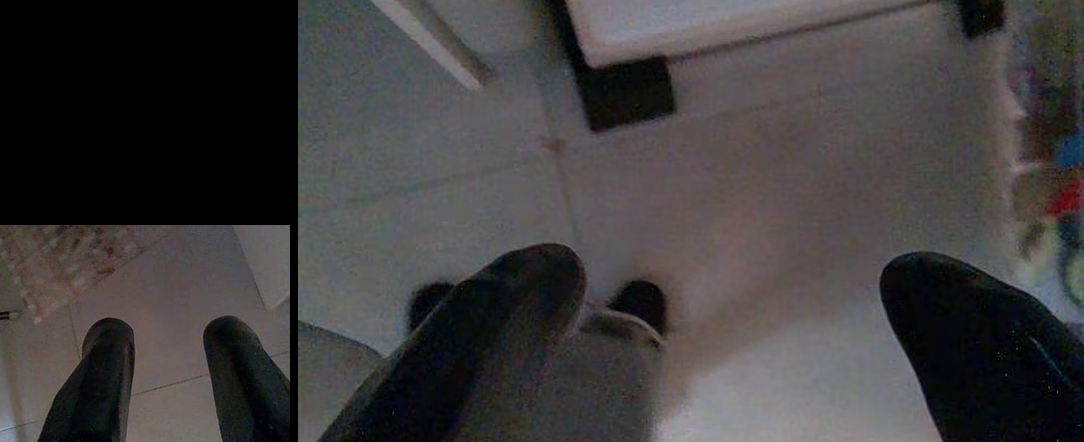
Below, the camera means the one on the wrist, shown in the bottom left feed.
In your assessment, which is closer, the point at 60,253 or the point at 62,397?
the point at 62,397

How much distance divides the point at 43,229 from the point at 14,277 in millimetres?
162

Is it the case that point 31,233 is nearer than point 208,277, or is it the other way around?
point 208,277

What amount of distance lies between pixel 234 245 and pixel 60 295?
0.48 m

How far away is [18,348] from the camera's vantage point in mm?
755

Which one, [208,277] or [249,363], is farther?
[208,277]

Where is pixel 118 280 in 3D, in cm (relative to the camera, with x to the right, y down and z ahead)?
(-7.0, -14.2, 71.5)

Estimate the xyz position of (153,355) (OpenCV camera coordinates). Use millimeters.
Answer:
(20, 54, 673)

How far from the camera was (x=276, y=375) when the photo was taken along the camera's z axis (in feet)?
0.21

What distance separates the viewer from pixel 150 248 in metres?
0.71

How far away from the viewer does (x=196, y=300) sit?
663 millimetres

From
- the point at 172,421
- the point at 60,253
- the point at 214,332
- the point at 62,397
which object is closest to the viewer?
the point at 62,397

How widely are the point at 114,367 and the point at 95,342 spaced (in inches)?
0.66

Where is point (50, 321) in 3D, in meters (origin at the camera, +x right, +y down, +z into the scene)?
(-0.257, -0.034, 0.745)

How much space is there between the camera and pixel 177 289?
67.8 centimetres

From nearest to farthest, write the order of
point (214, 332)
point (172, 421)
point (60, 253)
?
1. point (214, 332)
2. point (172, 421)
3. point (60, 253)

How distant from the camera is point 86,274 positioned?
0.74 metres

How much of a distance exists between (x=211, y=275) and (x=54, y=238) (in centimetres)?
46.0

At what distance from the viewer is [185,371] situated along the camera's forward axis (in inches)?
25.67

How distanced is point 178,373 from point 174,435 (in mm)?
144

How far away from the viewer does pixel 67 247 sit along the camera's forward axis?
76.0 cm

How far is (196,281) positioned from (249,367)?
625 mm

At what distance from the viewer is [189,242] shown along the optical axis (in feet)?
2.25
